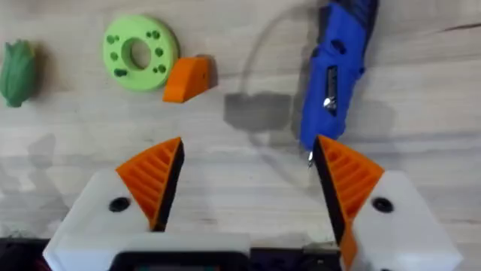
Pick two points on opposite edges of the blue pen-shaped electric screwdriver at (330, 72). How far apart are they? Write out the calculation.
Physical size ~ 5.0 cm
Endpoints: (310, 68), (358, 78)
Size in pixels = sqrt((358 - 310)**2 + (78 - 68)**2) = 49 px
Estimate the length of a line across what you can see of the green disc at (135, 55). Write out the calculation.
Physical size ~ 8.7 cm
Endpoints: (121, 84), (154, 20)
Size in pixels = sqrt((154 - 121)**2 + (84 - 20)**2) = 72 px
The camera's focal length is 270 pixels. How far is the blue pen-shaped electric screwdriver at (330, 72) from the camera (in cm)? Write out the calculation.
Depth = focal length * physical size / size in pixels = 270 * 5.0 / 49 = 27.6 cm
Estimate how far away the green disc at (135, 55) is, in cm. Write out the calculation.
Depth = focal length * physical size / size in pixels = 270 * 8.7 / 72 = 32.6 cm
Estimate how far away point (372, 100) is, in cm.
31.2
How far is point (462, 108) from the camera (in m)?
0.300
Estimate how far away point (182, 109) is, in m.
0.353
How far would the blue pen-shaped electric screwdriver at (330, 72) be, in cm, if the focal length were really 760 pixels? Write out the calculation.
Depth = focal length * physical size / size in pixels = 760 * 5.0 / 49 = 77.6 cm
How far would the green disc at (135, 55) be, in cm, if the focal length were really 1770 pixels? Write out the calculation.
Depth = focal length * physical size / size in pixels = 1770 * 8.7 / 72 = 213.9 cm
